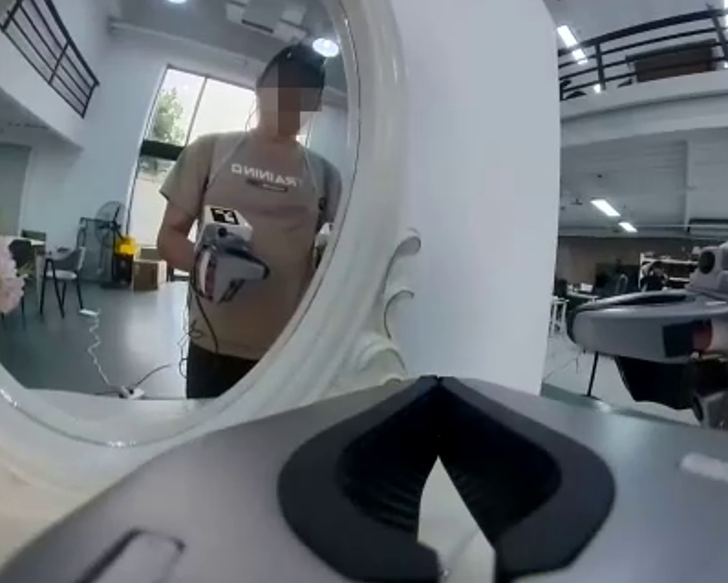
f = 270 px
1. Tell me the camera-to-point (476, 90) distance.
0.358 m.
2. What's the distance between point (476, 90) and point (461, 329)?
0.407 m.
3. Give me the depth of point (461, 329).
0.424 m.
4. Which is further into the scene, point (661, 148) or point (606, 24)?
Point (606, 24).
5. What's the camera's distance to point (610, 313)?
0.123 m.
